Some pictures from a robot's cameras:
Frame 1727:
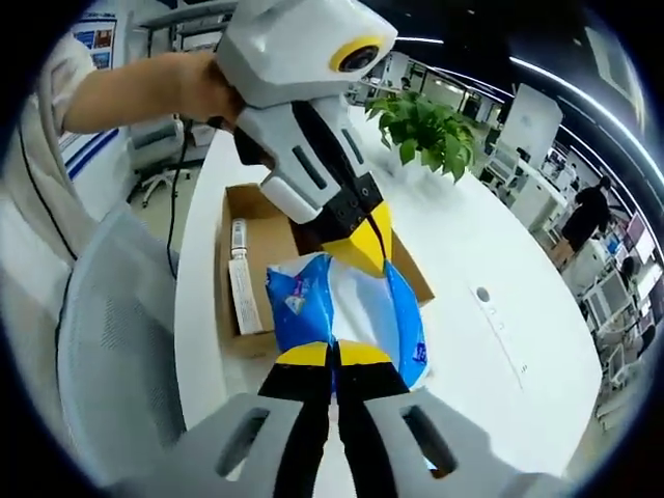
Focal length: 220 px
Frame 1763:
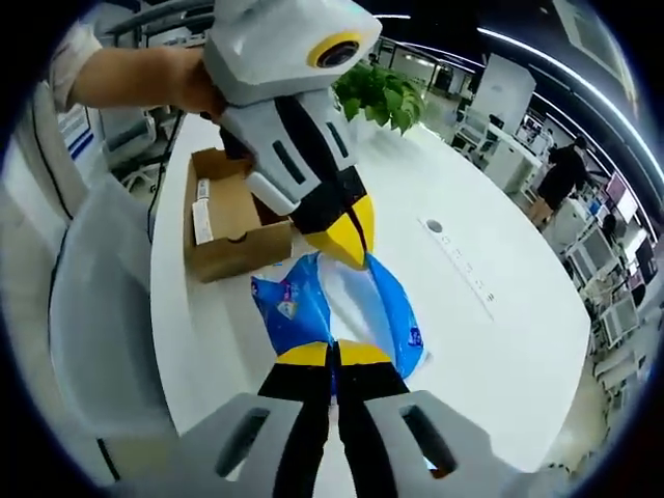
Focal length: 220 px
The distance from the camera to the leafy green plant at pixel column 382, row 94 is 535 mm.
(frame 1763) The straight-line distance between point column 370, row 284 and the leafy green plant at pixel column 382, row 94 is 634 mm.
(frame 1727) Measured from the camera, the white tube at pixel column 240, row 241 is 362 mm away.
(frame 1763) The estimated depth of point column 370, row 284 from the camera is 147 mm.
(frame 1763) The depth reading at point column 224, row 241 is 261 mm.
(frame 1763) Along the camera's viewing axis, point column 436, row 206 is 527 mm out.
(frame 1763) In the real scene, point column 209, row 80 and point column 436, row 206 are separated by 564 mm, point to point.
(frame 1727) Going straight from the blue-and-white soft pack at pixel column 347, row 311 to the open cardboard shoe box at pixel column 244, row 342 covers 146 mm.
